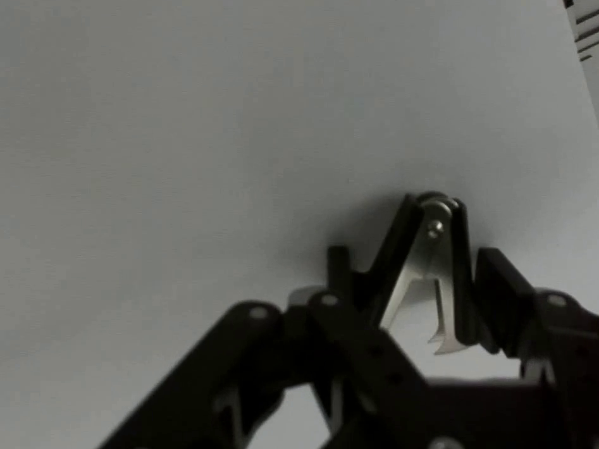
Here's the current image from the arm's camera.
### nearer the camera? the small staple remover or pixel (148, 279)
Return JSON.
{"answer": "small staple remover"}

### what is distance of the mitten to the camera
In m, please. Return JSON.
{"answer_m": null}

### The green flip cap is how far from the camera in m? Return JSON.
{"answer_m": null}

